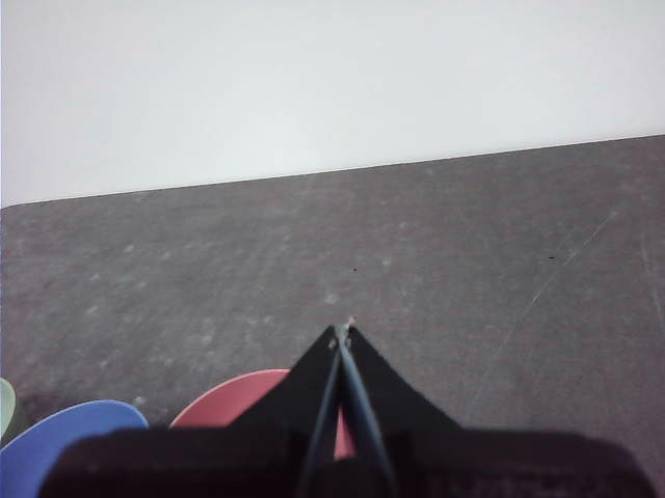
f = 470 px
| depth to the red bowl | 36.4 cm |
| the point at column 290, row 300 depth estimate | 54.5 cm |
